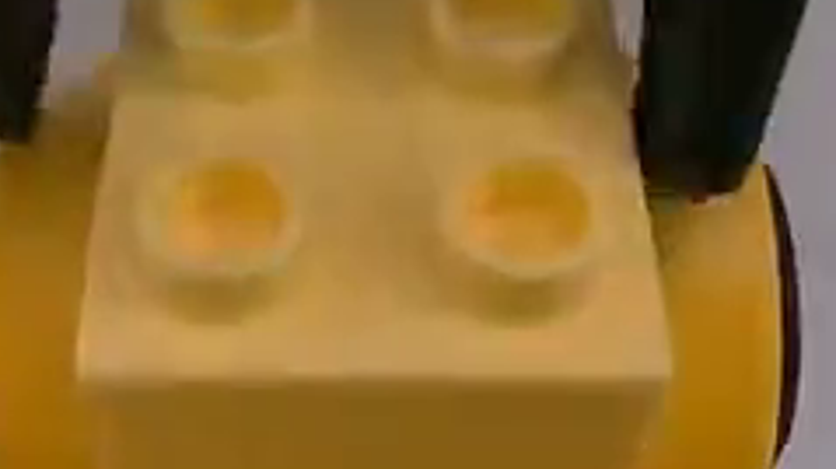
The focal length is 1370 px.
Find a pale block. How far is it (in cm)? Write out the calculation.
Location: (376, 453)
Edges: (89, 238), (652, 238)
Size in the image = 652 - 89 = 563 px
True size ~ 3.2 cm
Depth = focal length * true size / size in the image = 1370 * 3.2 / 563 = 7.8 cm
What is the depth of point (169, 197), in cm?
7.7
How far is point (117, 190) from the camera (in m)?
0.079
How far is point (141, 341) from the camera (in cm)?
7.4
